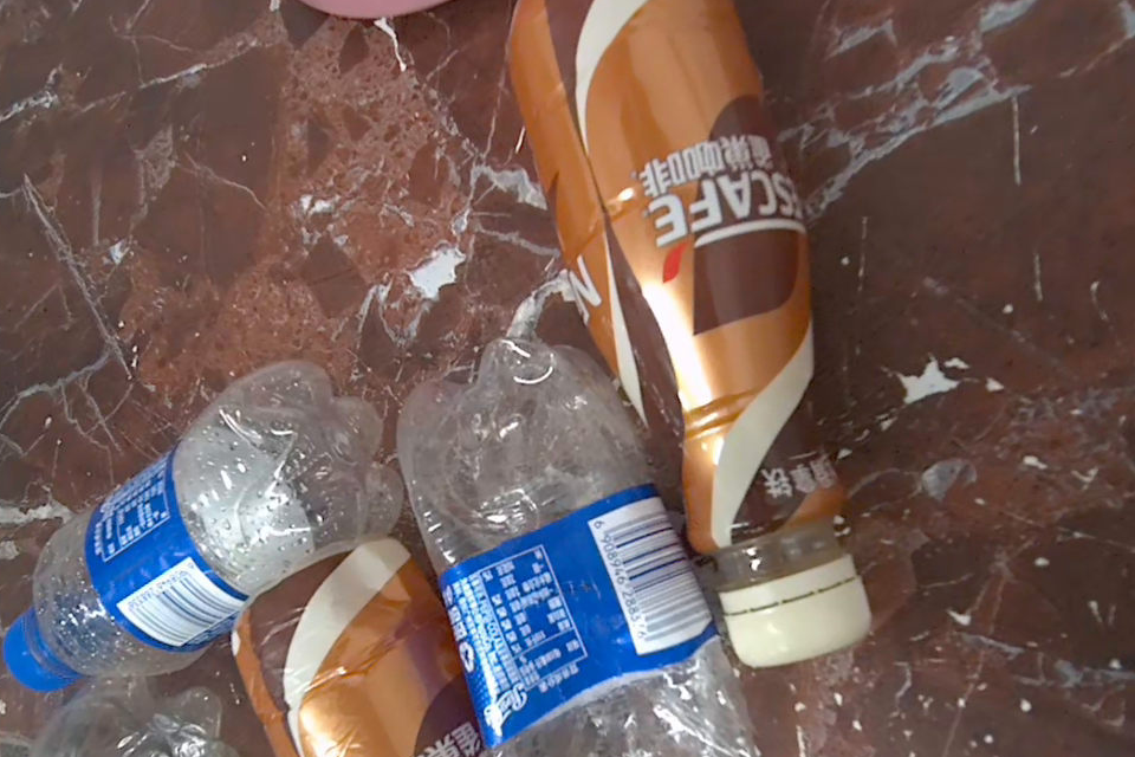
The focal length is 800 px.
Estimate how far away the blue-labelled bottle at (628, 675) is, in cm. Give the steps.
Actual span ≈ 6.0 cm
Opposite edges: (481, 723), (722, 646)
Span in the image = √((722 - 481)² + (723 - 646)²) = 253 px
Distance = focal length · actual span / span in the image = 800 · 6.0 / 253 = 19.0 cm
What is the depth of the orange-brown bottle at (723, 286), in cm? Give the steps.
Actual span ≈ 5.1 cm
Opposite edges: (592, 329), (807, 259)
Span in the image = √((807 - 592)² + (329 - 259)²) = 226 px
Distance = focal length · actual span / span in the image = 800 · 5.1 / 226 = 18.1 cm
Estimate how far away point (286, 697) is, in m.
0.199
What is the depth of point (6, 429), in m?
0.376
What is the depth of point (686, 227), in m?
0.175
